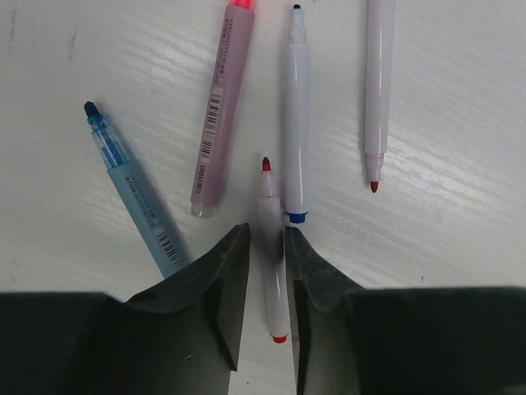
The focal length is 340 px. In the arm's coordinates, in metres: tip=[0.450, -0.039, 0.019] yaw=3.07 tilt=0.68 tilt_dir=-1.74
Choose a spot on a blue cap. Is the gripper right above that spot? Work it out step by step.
Blue cap: pixel (297, 218)
Going straight down, the gripper lands at: (266, 231)
Gap right in the picture ~ 0.014 m
Gap up in the picture ~ 0.007 m
Picture right, in the arm's axes = (cos(yaw), sin(yaw)) = (cos(3.07), sin(3.07)) = (-0.997, 0.072)
Picture up, in the arm's axes = (-sin(yaw), cos(yaw)) = (-0.072, -0.997)
Move = gap right * picture right + gap up * picture up = 0.014 * (-0.997, 0.072) + 0.007 * (-0.072, -0.997) = (-0.014, -0.006) m
Goal = tip + move = (0.450, -0.039) + (-0.014, -0.006) = (0.436, -0.045) m
Distance to move = sqrt((-0.014)**2 + (-0.006)**2) = 0.015 m
Lined up (within 0.02 m)? 0.015 < 0.02, so yes
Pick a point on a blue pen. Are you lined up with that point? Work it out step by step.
Blue pen: pixel (157, 228)
Going straight down, the gripper lands at: (266, 231)
Gap right in the picture ~ -0.045 m
Gap up in the picture ~ 0.005 m
Picture right, in the arm's axes = (cos(yaw), sin(yaw)) = (cos(3.07), sin(3.07)) = (-0.997, 0.072)
Picture up, in the arm's axes = (-sin(yaw), cos(yaw)) = (-0.072, -0.997)
Move = gap right * picture right + gap up * picture up = -0.045 * (-0.997, 0.072) + 0.005 * (-0.072, -0.997) = (0.045, -0.008) m
Goal = tip + move = (0.450, -0.039) + (0.045, -0.008) = (0.495, -0.047) m
Distance to move = sqrt(0.045**2 + (-0.008)**2) = 0.046 m
Lined up (within 0.02 m)? 0.046 >= 0.02, so no
